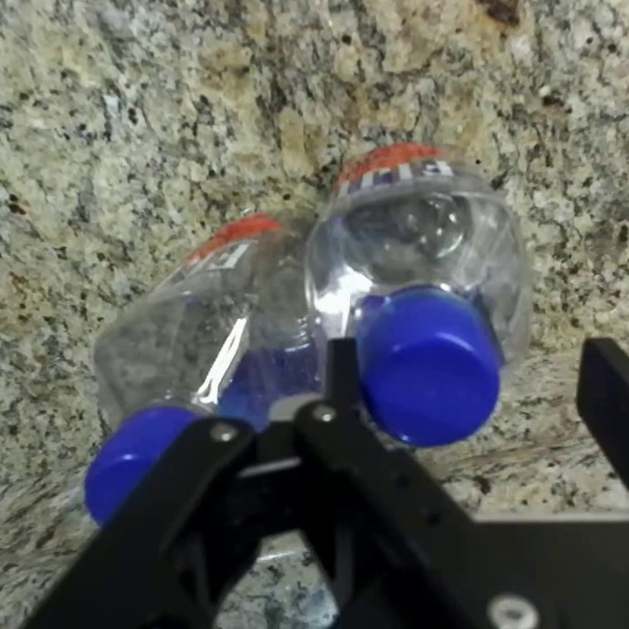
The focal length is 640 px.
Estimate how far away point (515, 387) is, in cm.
30.6
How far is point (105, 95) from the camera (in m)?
0.29
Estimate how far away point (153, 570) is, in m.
0.09
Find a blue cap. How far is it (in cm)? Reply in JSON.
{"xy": [430, 356], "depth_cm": 13.4}
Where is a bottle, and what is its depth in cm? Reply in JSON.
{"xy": [414, 259], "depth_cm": 17.1}
